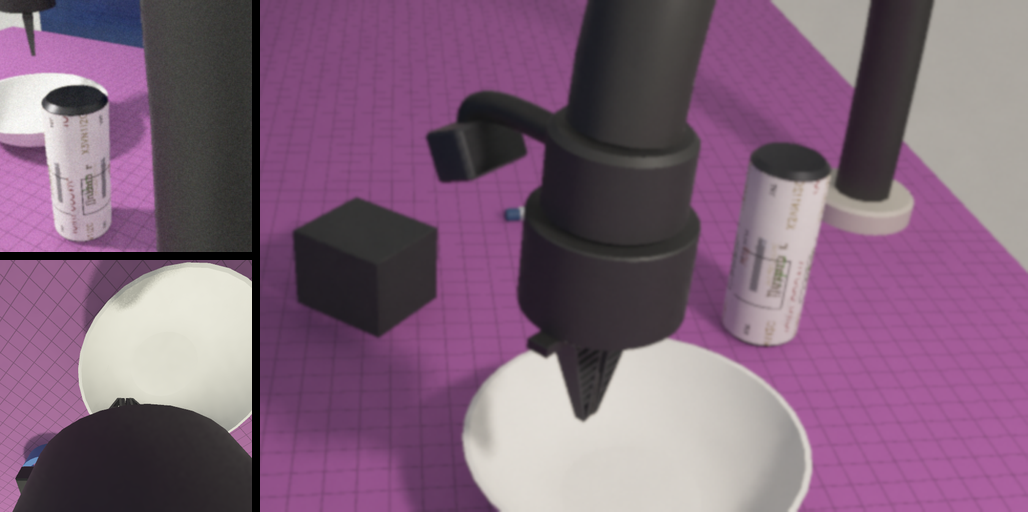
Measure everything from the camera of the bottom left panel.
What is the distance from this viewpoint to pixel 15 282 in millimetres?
163

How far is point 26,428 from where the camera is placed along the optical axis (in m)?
0.23

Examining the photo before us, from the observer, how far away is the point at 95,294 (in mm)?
173

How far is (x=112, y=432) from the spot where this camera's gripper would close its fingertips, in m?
0.08

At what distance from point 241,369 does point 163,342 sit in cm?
8.5

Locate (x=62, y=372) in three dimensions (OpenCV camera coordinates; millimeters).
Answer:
(-77, -17, 204)

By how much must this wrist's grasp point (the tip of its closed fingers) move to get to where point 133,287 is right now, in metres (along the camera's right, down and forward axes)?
(0.007, -0.087, 0.012)

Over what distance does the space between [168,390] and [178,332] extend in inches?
2.77

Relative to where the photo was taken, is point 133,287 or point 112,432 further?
point 133,287

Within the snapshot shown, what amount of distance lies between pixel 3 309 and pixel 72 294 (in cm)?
7.5

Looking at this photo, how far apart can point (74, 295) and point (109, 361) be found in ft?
0.25

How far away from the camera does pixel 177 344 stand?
19.6cm

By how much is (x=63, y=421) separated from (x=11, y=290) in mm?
163

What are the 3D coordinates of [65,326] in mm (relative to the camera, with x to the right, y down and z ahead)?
(-66, -64, 183)

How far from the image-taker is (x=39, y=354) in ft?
0.63

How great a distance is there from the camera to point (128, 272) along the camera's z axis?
6.60 inches

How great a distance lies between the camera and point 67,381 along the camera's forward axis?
0.21 m

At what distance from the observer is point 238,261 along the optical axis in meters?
0.17

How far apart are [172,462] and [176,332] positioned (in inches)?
7.11

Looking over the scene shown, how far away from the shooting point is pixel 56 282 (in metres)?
0.17

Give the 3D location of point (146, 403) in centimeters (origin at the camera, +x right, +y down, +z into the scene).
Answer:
(2.5, 2.2, 22.2)
